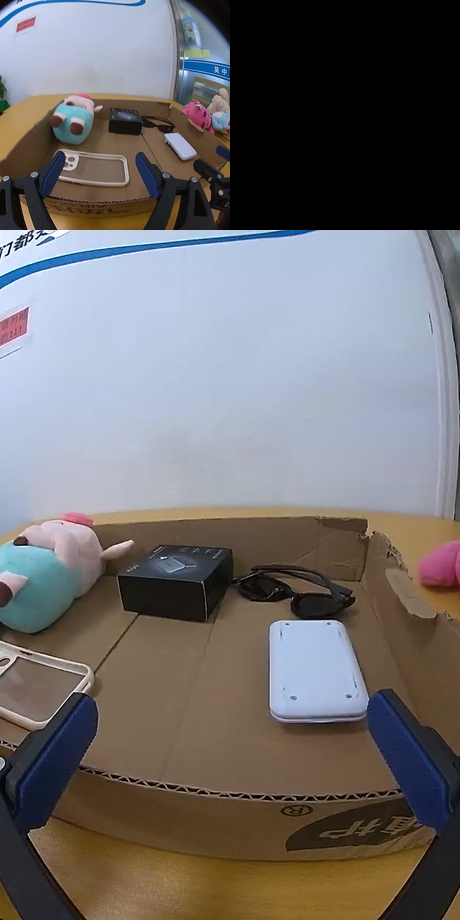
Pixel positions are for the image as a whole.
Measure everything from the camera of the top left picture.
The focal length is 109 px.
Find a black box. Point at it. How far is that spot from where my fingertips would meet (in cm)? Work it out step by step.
Where the fingertips would meet: pixel (99, 150), depth ≈ 13.1 cm
Black box: pixel (125, 122), depth ≈ 30.4 cm
Ahead = object depth − fingertip depth = 30.4 − 13.1 = 17.3 cm
Right of the fingertips ≈ 7.1 cm
Down from the fingertips ≈ -3.6 cm
Straight-line distance = √(ahead² + right² + down²) = √(17.3² + 7.1² + (-3.6)²) = 19.0 cm
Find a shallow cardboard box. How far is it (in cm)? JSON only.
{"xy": [15, 146], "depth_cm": 12.6}
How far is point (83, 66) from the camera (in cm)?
76.9
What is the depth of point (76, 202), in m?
0.072
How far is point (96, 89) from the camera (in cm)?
86.1
